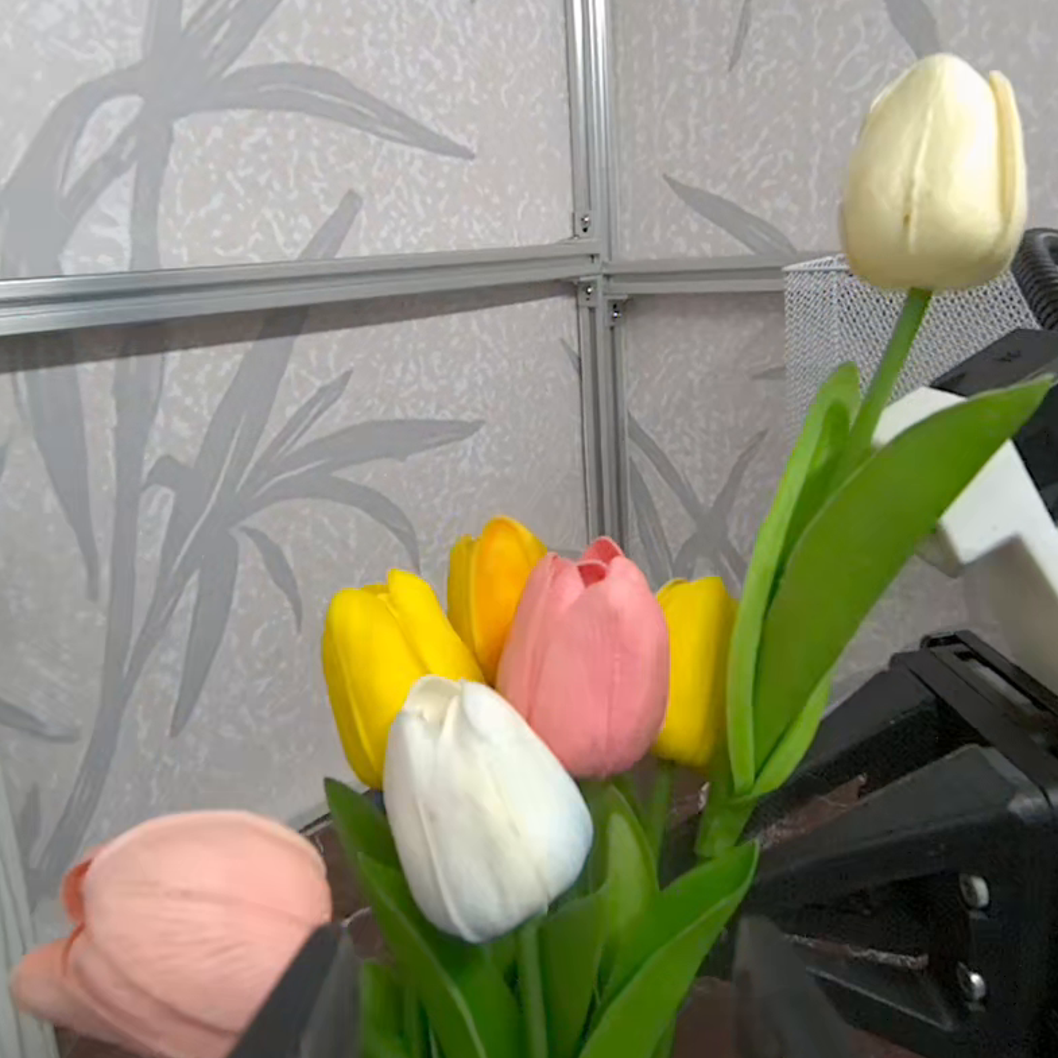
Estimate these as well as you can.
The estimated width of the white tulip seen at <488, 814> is 0.04 metres.
